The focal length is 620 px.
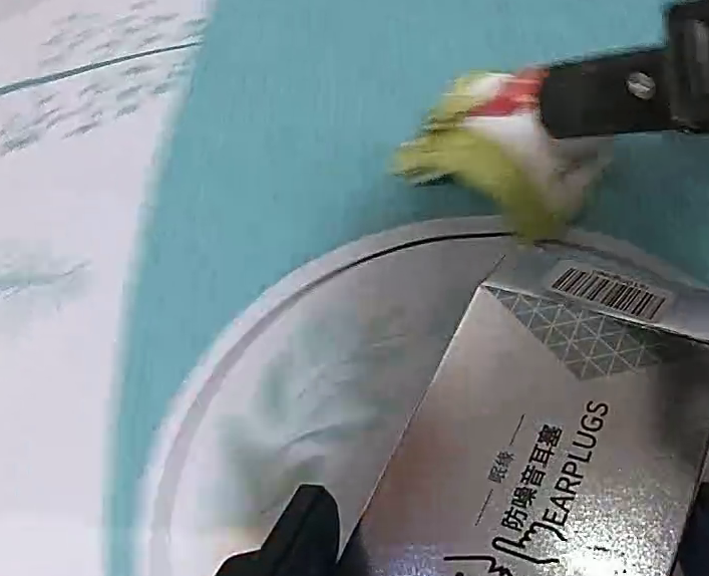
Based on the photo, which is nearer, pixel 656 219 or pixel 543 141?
pixel 543 141

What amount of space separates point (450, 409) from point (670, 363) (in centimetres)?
4.1

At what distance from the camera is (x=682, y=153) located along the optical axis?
0.19 meters

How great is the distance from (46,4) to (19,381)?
195mm

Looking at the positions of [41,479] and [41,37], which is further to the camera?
[41,37]

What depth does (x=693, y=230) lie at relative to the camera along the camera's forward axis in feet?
0.57

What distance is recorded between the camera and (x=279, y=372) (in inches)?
6.59

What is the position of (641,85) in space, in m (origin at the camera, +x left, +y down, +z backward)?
(-0.052, -0.039, -0.103)

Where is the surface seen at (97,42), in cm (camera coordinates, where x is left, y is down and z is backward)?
(11.7, -10.6, -23.9)

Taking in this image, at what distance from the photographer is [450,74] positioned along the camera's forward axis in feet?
0.69

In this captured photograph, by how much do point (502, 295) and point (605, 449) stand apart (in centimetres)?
3.6

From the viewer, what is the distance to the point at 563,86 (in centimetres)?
12.2

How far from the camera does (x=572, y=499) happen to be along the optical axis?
0.09 m

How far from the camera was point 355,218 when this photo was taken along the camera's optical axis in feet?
0.61

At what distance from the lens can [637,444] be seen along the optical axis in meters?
0.09

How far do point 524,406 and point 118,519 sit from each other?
0.12 m

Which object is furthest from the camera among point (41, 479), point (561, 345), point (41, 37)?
point (41, 37)

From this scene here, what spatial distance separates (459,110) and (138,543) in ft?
0.46

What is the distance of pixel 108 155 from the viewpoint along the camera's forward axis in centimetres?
20.9

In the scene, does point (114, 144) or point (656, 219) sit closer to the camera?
point (656, 219)

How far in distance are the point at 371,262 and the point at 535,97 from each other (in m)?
0.07

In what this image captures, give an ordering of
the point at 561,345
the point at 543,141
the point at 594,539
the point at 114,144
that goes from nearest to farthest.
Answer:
1. the point at 594,539
2. the point at 561,345
3. the point at 543,141
4. the point at 114,144

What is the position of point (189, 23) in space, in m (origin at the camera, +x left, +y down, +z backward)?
(0.073, -0.109, -0.236)
